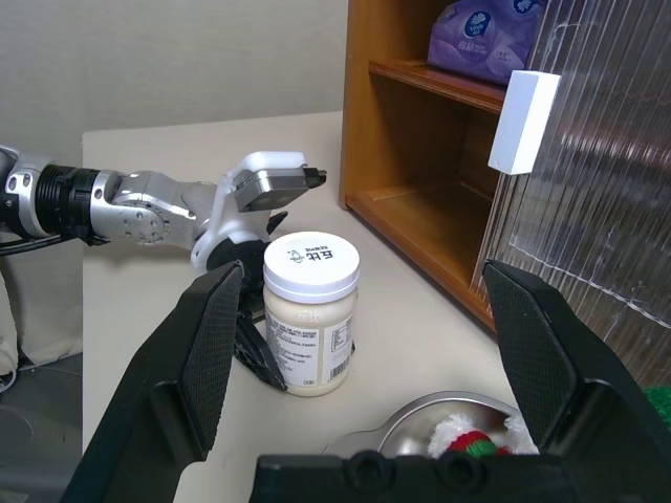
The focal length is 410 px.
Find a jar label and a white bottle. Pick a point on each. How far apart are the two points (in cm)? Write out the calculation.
Jar label: at (339, 334), depth ≈ 23.0 cm
White bottle: at (310, 269), depth ≈ 21.9 cm
Gap in the image plane ≈ 4.0 cm
Depth gap = 23.0 - 21.9 = 1.1 cm
Straight-line distance = sqrt(gap in the image plane^2 + depth gap^2) = sqrt(4.0^2 + 1.1^2) = 4.1 cm
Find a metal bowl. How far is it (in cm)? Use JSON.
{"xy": [404, 435], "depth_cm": 20.1}
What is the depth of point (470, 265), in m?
0.329
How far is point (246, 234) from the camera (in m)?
0.300
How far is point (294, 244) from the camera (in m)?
0.235
